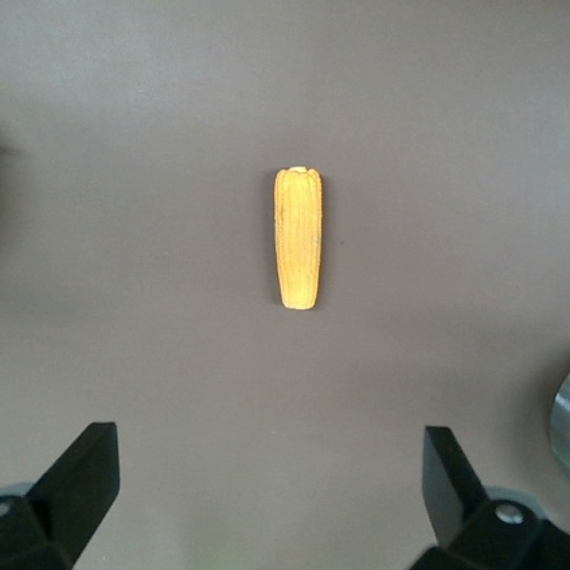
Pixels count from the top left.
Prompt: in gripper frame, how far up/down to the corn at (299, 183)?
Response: Up: 0.084 m

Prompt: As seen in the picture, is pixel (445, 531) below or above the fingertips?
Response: Below

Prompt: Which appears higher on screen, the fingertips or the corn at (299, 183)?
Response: The corn at (299, 183)

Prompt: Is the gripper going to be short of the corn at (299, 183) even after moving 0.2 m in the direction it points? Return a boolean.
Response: True

